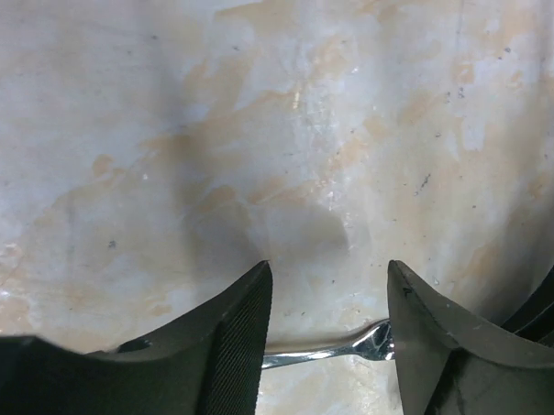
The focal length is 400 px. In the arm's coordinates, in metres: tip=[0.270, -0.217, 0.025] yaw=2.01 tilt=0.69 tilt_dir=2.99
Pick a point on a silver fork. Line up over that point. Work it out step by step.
Silver fork: pixel (371, 345)
Where the gripper would land: (315, 259)
Gap right in the image ≈ 0.029 m
Gap up in the image ≈ -0.050 m
Image right, in the arm's axes = (cos(yaw), sin(yaw)) = (cos(2.01), sin(2.01)) = (-0.425, 0.905)
Image up, in the arm's axes = (-sin(yaw), cos(yaw)) = (-0.905, -0.425)
Move = gap right · image right + gap up · image up = 0.029 · (-0.425, 0.905) + (-0.050) · (-0.905, -0.425) = (0.033, 0.047) m
Goal = tip + move = (0.270, -0.217) + (0.033, 0.047) = (0.303, -0.170) m
Length of the move = √(0.033² + 0.047²) = 0.057 m
Already lined up (within 0.02 m)? 0.057 ≥ 0.02, so no
